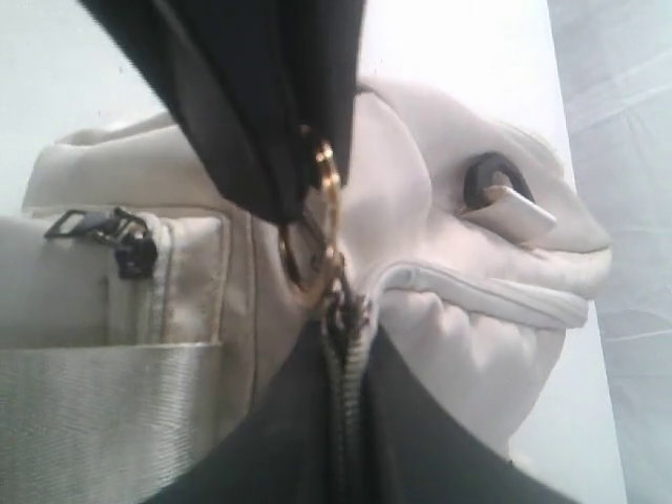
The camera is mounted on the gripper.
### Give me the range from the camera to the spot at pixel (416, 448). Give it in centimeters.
Close to 7.1 centimeters.

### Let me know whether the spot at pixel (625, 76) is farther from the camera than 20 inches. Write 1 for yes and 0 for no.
1

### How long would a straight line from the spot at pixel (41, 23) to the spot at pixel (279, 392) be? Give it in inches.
About 11.2 inches.

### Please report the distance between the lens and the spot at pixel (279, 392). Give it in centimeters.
Roughly 9.0 centimeters from the viewpoint.

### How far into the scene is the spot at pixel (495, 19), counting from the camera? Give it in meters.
It's about 0.671 meters away.

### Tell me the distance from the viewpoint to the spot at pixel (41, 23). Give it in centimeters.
Its depth is about 28.5 centimeters.

